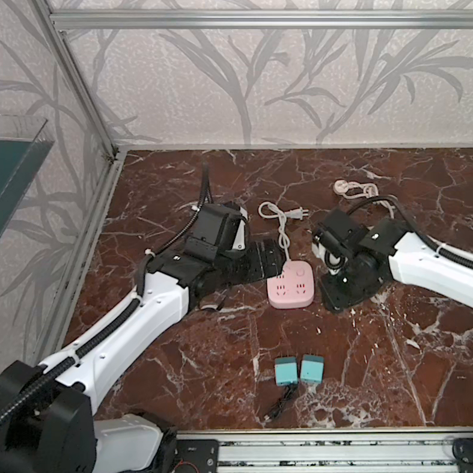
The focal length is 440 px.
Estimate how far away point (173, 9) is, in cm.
96.3
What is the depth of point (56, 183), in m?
1.033
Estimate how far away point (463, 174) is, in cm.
118.5
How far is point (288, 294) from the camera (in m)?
0.928
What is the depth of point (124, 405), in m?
0.823
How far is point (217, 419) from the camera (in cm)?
80.3
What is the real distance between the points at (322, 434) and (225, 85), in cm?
81.2
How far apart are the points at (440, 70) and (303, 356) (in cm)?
74.6
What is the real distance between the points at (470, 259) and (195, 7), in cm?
77.5
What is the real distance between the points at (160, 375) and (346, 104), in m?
0.779
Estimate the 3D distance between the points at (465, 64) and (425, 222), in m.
0.401
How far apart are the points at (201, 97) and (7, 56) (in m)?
0.431
